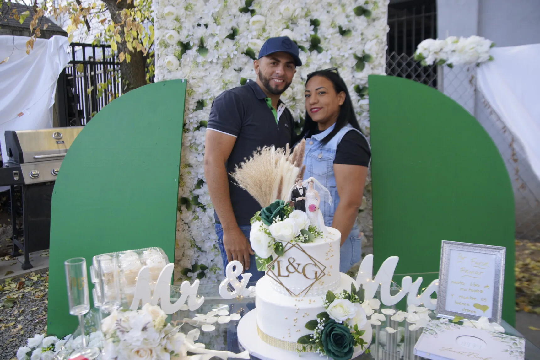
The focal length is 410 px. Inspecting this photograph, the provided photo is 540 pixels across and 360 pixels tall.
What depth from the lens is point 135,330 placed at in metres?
1.06

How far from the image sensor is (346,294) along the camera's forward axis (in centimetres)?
126

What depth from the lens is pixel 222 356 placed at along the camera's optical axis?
53.0 inches

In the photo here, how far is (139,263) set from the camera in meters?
1.68

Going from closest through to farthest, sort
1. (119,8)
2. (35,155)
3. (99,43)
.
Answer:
(35,155) < (119,8) < (99,43)

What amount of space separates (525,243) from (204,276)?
3.41m

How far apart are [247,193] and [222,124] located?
0.43m

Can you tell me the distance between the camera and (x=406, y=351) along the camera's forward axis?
138 cm

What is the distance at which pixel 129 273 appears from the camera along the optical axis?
1600mm

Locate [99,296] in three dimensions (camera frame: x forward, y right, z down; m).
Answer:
(1.44, -0.59, 0.40)

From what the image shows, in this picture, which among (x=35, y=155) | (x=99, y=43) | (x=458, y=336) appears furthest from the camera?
(x=99, y=43)

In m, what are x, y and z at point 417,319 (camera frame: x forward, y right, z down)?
(1.54, 0.55, 0.52)

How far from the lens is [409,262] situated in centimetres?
257

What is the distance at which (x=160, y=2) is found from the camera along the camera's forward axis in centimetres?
260

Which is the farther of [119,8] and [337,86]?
[119,8]

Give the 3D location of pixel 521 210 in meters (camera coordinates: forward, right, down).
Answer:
(4.18, 2.54, 0.31)

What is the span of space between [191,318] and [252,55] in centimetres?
164

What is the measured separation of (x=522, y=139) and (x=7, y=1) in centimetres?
612

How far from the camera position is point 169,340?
1.13m

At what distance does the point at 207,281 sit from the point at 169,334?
5.60 feet

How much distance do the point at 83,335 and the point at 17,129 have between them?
4.97 meters

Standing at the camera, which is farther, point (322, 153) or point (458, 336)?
point (322, 153)

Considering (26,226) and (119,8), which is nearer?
(26,226)
